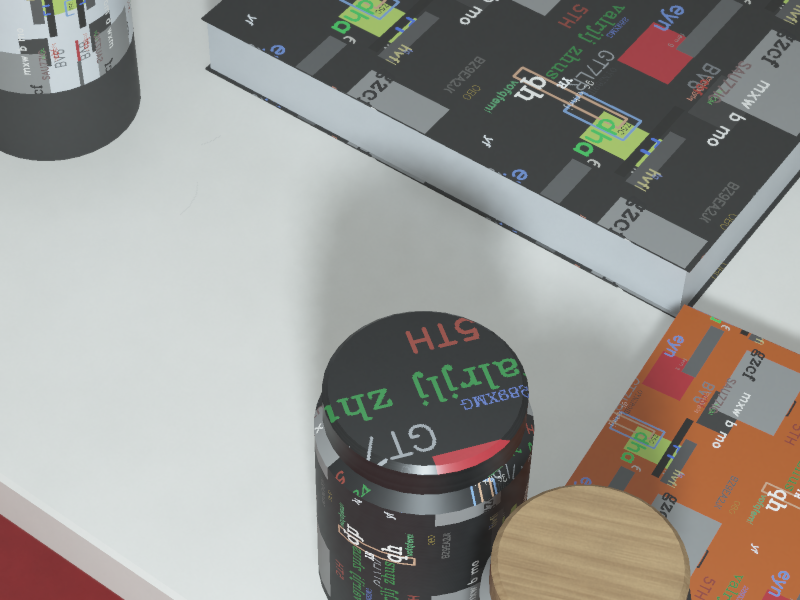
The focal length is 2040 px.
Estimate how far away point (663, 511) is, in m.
0.75
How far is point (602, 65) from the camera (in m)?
0.88
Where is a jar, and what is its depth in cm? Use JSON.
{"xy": [418, 457], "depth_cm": 64.5}
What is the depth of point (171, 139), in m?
0.89
